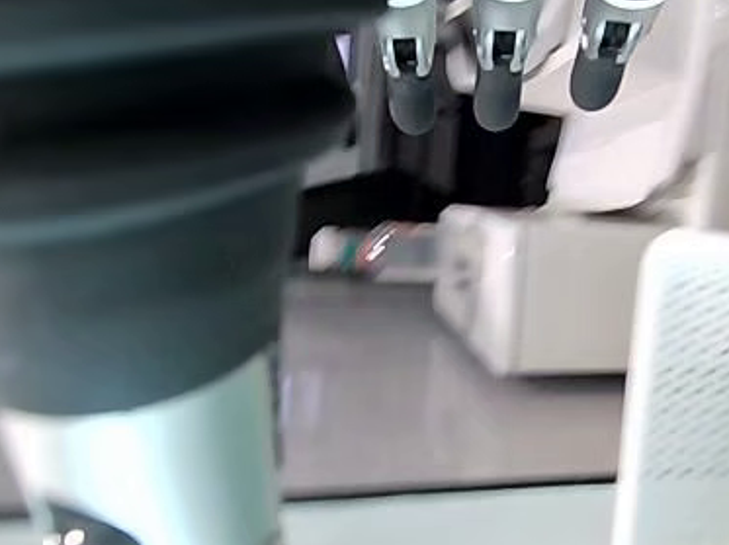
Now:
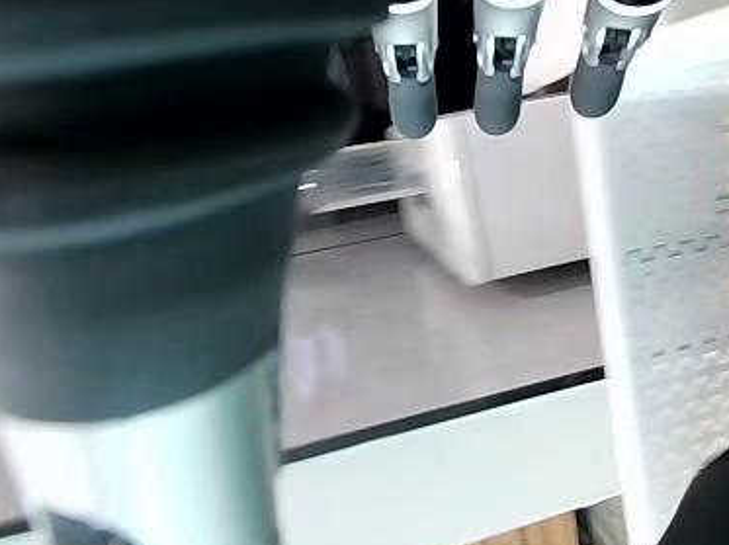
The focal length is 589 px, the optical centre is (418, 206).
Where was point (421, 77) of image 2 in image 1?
on the gripper
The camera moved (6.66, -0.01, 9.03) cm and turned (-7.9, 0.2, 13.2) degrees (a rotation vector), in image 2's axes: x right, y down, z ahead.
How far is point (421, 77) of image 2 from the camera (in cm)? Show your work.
In image 1: it moves with the camera, so can't triangulate
Estimated depth ≈ 16.6 cm
